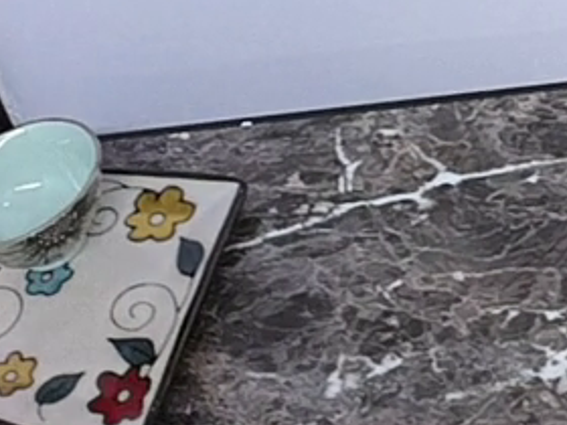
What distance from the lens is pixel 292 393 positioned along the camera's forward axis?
1.196ft

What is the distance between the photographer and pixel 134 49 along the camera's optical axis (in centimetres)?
54.9

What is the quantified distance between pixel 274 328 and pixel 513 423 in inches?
5.68

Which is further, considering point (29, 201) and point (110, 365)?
point (29, 201)

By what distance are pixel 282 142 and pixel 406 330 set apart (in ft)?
0.652

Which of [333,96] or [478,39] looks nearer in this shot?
[478,39]

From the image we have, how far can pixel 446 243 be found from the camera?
1.363 feet

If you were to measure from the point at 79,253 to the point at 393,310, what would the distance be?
0.211 m

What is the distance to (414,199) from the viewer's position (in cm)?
44.8

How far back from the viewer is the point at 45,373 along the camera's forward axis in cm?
39.2

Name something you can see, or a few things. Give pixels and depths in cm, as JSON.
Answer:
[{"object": "bowl", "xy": [21, 187], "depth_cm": 45.1}, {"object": "floral plate", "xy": [77, 330], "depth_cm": 41.3}]

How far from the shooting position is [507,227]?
1.352 feet

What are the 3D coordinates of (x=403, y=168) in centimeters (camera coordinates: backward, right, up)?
(-47.3, 8.3, 3.0)

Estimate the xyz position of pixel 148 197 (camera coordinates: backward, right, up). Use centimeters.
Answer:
(-48.4, -9.5, 0.9)

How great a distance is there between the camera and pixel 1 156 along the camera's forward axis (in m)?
0.465

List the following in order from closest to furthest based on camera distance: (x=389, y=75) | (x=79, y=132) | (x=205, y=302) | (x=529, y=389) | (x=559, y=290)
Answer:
(x=529, y=389)
(x=559, y=290)
(x=205, y=302)
(x=79, y=132)
(x=389, y=75)

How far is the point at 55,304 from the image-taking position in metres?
0.432

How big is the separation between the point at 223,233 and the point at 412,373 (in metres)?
0.152
